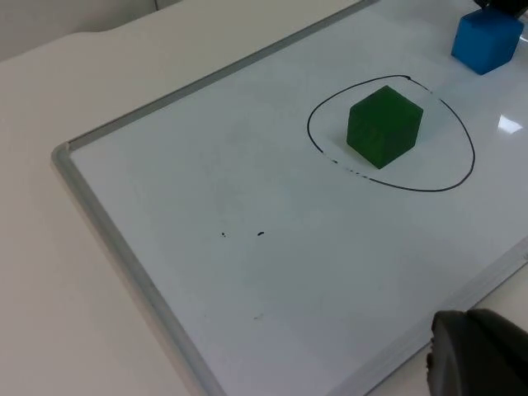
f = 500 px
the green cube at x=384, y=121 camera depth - 47.3 centimetres
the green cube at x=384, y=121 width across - 7.4 centimetres
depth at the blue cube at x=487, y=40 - 56.4 centimetres
